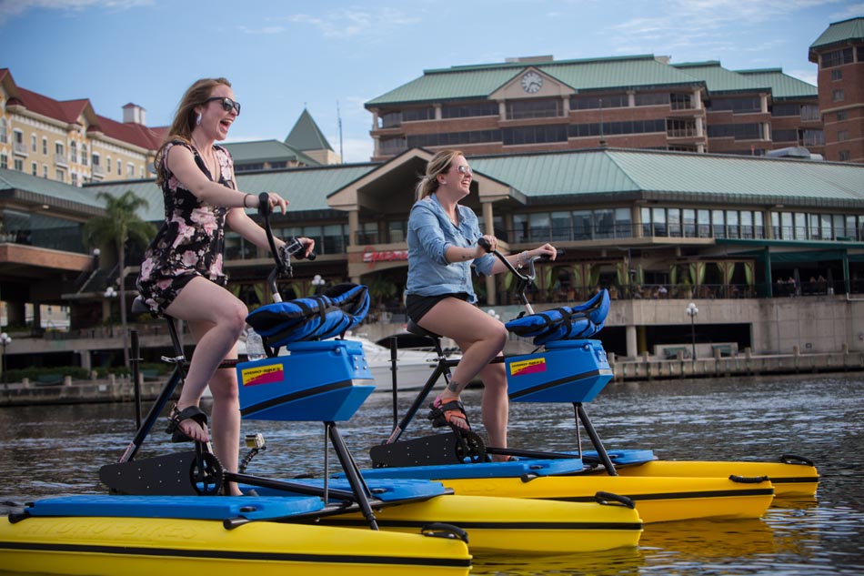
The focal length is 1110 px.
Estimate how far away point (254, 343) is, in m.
7.467
